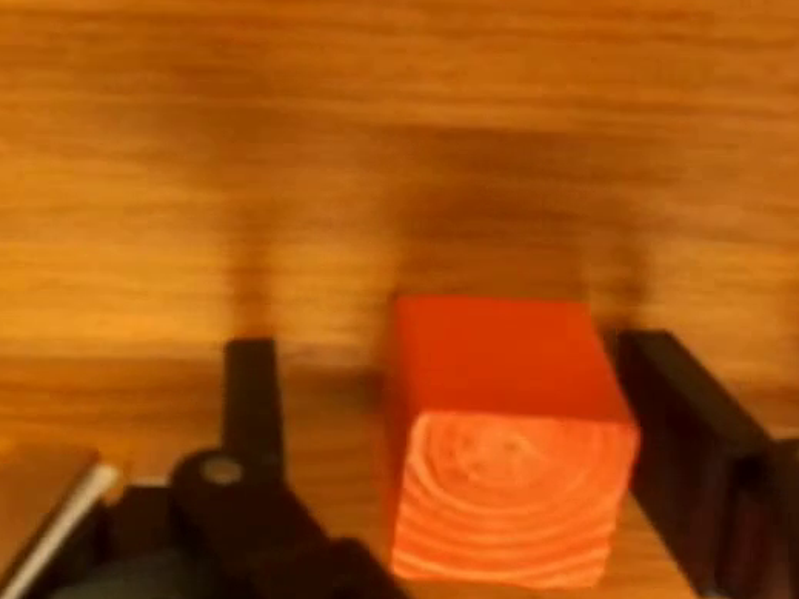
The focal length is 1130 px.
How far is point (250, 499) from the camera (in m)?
0.118
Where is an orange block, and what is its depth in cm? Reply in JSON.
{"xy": [513, 435], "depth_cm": 14.5}
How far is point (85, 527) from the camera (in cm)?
11.7
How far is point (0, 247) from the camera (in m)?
0.171
